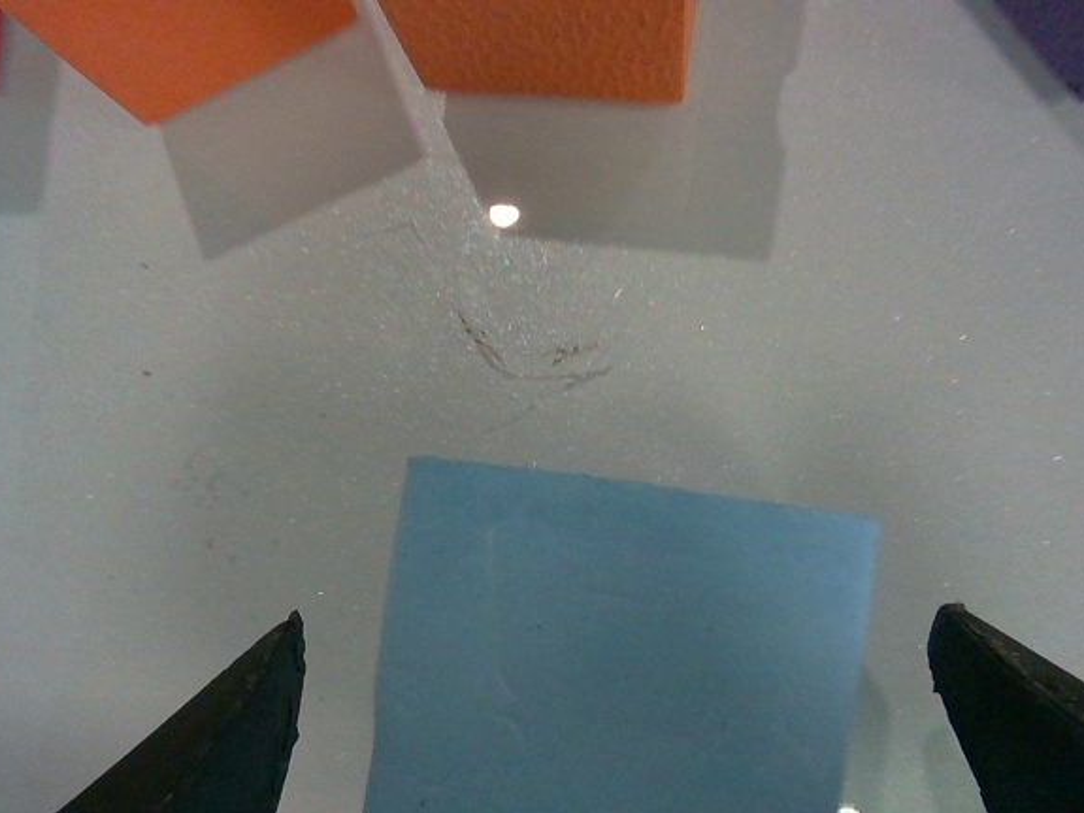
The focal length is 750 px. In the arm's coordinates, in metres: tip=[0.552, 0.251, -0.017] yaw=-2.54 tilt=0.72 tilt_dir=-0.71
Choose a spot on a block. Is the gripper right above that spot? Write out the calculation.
Block: pixel (566, 48)
Spot straight below the gripper: (582, 630)
Offset right in the image ≈ -0.008 m
Offset up in the image ≈ 0.114 m
Image right, in the arm's axes = (cos(yaw), sin(yaw)) = (cos(-2.54), sin(-2.54)) = (-0.824, -0.566)
Image up, in the arm's axes = (-sin(yaw), cos(yaw)) = (0.566, -0.824)
Move = offset right × image right + offset up × image up = -0.008 × (-0.824, -0.566) + 0.114 × (0.566, -0.824) = (0.071, -0.089) m
Goal = tip + move = (0.552, 0.251) + (0.071, -0.089) = (0.623, 0.162) m
Length of the move = √(0.071² + (-0.089)²) = 0.114 m
Lined up (within 0.02 m)? 0.114 ≥ 0.02, so no
